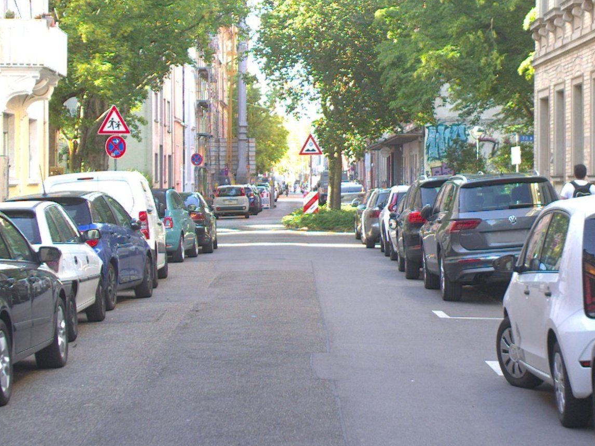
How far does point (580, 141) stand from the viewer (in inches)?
1499

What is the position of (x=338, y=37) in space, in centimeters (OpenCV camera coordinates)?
(134, -603, 5805)

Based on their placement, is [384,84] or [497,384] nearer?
[497,384]

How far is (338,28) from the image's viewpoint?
193 ft

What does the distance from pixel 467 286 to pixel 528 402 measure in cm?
1078

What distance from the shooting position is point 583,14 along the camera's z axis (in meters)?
35.6

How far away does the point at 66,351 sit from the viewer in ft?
48.8

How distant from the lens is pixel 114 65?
47286 mm

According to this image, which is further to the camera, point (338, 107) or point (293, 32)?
point (338, 107)

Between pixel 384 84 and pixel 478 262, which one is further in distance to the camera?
pixel 384 84

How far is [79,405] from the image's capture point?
12.3m

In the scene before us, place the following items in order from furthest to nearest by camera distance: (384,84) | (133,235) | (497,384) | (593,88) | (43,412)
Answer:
(384,84) → (593,88) → (133,235) → (497,384) → (43,412)

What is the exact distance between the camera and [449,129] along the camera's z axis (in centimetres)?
7695

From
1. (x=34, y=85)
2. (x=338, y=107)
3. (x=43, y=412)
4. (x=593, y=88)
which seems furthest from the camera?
(x=338, y=107)

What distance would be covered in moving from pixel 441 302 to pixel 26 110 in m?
19.5

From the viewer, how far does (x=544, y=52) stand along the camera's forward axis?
46492 mm

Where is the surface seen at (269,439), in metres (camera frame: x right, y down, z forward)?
(-0.16, 1.27, 10.54)

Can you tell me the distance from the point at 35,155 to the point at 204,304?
19.9 m

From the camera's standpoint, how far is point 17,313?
12.7m

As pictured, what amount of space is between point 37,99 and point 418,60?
16521 millimetres

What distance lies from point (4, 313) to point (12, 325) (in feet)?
0.38

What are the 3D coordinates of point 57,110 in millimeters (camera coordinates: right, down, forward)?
(-5990, -2804, 44392)

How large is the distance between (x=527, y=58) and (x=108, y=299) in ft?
95.0
